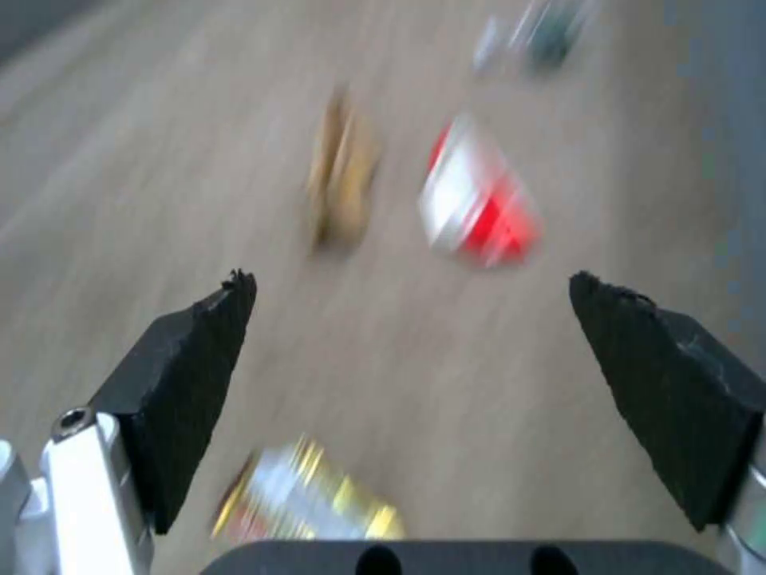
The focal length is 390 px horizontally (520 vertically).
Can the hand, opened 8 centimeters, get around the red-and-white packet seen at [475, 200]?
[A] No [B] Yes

A

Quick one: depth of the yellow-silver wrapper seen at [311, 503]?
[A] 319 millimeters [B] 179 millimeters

A

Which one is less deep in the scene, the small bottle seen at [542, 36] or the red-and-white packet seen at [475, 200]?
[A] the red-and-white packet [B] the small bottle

A

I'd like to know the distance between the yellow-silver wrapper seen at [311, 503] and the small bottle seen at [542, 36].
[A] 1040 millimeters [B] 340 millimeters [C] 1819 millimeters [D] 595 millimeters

D

